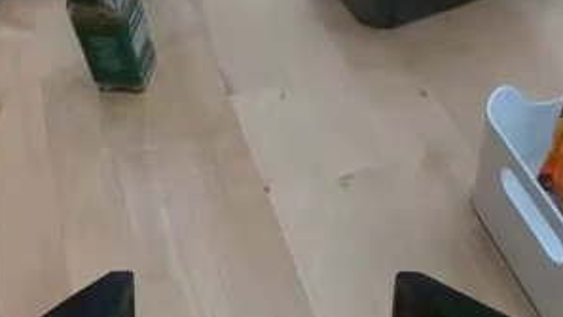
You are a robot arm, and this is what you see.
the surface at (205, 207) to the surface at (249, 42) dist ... 16.2 cm
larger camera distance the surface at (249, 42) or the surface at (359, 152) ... the surface at (249, 42)
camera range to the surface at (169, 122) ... 45.6 cm
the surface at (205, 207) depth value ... 40.8 cm
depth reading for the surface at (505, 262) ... 37.9 cm
